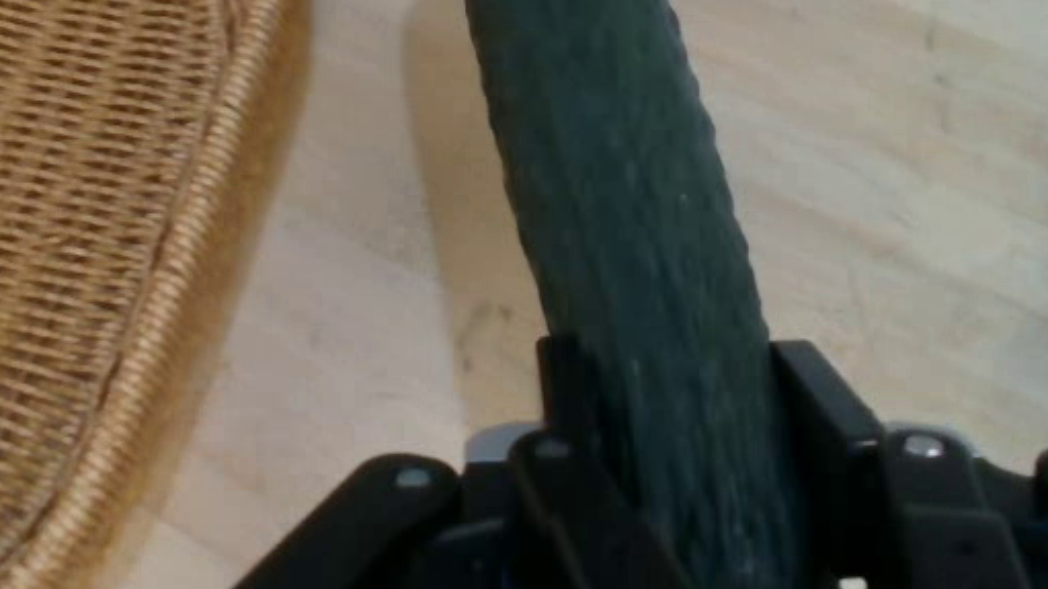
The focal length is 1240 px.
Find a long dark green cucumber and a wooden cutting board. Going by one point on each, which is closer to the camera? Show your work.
Long dark green cucumber: pixel (595, 132), depth ≈ 18.0 cm
Wooden cutting board: pixel (946, 111), depth ≈ 36.3 cm
Comparison: 18.0 < 36.3
Closer to the camera: long dark green cucumber
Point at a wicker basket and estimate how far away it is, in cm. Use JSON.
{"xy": [23, 74], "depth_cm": 41.4}
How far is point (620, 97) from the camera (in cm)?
18.2
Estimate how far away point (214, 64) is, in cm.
40.3
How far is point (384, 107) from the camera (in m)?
0.394
